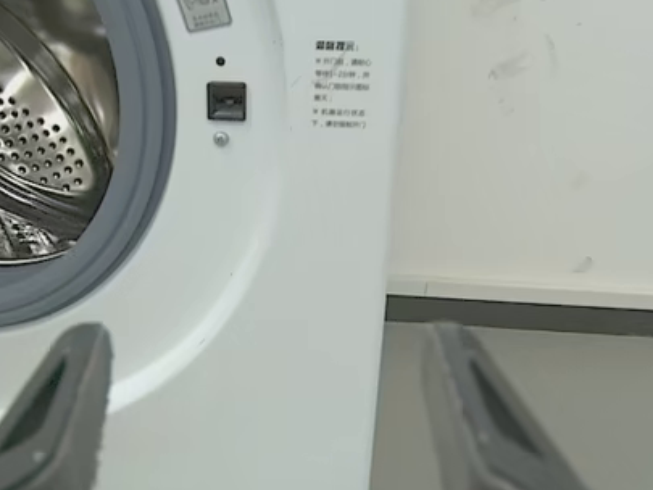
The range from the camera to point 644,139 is 104 centimeters.
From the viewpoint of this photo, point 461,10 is 99 centimeters away.
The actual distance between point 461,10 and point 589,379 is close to 50 centimeters.
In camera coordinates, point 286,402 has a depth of 53 centimeters.
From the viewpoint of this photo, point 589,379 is 106 centimeters away.
